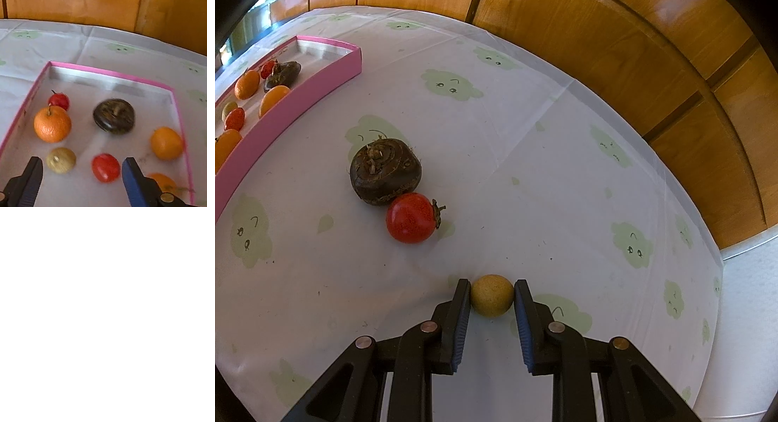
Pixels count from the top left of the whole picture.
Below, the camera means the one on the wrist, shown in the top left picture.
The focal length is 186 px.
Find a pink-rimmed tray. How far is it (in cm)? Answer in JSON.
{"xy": [19, 118], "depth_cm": 19.2}
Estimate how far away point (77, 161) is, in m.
0.190
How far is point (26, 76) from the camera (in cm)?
28.1
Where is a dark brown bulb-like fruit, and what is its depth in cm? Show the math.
Pixel: (114, 116)
Endpoints: (93, 116), (135, 116)
Span in the image = 135 − 93 = 42 px
Physical span ≈ 4.9 cm
Depth = focal length × physical span / span in the image = 186 × 4.9 / 42 = 21.7 cm
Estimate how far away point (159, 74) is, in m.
0.319
